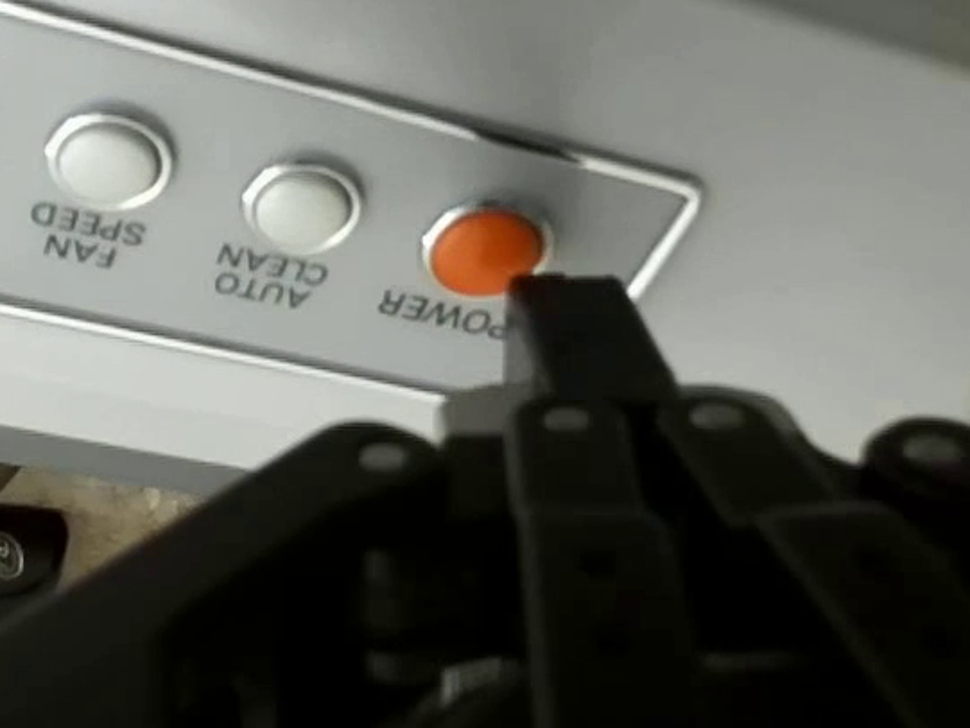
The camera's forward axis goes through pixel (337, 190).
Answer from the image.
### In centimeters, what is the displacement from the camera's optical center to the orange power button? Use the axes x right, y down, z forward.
(2.0, 0.8, 17.6)

